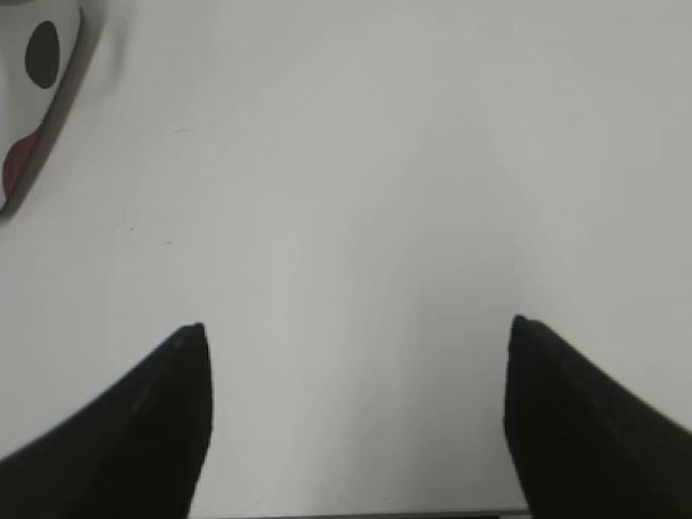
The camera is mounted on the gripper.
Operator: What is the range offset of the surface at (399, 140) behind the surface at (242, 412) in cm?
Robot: 9.1cm
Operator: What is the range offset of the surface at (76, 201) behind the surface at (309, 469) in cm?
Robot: 10.8cm
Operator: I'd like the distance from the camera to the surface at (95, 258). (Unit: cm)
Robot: 41.3cm
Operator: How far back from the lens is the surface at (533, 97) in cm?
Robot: 45.1cm
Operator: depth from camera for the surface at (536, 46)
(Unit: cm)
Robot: 47.8cm
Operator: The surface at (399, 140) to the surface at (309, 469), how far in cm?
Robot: 23.4cm
